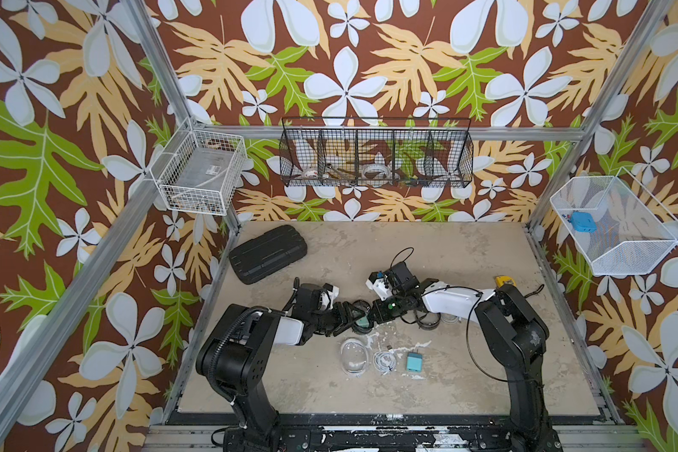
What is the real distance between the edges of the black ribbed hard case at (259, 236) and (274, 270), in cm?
14.2
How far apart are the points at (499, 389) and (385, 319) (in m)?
0.36
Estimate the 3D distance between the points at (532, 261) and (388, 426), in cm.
77.1
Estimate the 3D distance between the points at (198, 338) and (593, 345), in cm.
122.0
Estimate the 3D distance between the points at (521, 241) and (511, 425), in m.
0.74
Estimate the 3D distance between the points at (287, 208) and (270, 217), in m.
0.09
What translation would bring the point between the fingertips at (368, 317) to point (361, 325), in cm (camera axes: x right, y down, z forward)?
-2.2, 1.6, -3.3
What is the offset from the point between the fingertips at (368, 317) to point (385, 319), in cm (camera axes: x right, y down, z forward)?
4.6, -1.3, -9.7
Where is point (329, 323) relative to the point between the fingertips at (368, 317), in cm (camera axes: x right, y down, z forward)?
-10.7, -0.7, -10.9
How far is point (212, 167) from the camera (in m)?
0.88
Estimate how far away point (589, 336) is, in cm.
95.8
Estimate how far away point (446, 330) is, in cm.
95.4
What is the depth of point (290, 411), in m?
0.81
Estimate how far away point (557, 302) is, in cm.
104.7
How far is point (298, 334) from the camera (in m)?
0.71
